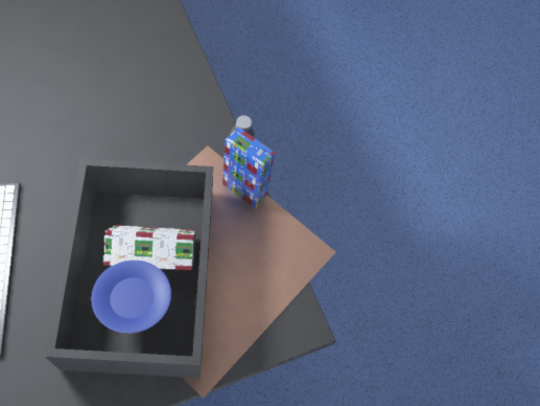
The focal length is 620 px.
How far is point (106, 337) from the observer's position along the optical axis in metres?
1.16

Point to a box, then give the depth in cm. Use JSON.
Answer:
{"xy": [247, 166], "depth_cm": 118.0}

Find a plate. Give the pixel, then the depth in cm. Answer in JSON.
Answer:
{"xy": [131, 296], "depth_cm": 110.3}

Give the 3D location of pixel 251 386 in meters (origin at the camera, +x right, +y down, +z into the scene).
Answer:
(-0.054, 0.517, 1.758)

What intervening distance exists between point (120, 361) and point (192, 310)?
7.91 inches

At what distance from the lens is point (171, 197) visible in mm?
1293

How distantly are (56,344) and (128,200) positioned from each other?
1.158 ft

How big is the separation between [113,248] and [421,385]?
1082 mm

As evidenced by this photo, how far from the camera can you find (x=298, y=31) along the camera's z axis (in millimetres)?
2332

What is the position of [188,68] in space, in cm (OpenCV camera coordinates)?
(-19.3, -31.8, 144.6)

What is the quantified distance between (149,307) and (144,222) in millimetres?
225

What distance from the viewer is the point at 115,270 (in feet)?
3.67

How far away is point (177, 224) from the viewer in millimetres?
1267

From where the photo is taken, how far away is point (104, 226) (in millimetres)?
1249

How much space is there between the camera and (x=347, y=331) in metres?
1.85

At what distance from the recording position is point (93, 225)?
1248 millimetres
